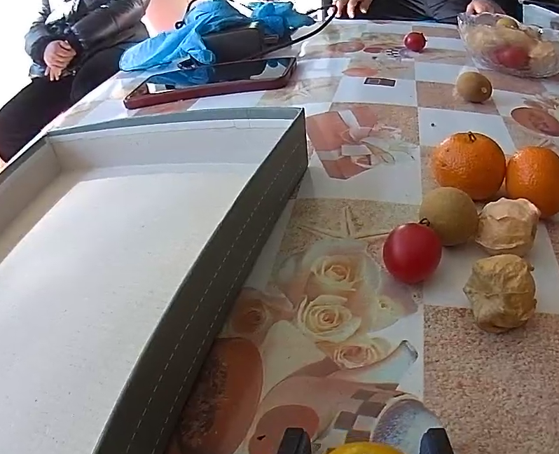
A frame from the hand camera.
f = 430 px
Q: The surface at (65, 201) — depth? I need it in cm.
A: 26.7
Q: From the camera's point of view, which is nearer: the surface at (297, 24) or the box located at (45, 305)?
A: box located at (45, 305)
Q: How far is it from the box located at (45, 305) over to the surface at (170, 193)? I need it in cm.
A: 9.4
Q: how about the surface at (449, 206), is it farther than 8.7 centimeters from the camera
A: Yes.
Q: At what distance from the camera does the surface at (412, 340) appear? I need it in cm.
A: 14.3
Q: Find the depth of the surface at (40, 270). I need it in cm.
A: 21.2
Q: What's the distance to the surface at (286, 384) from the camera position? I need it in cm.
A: 13.7
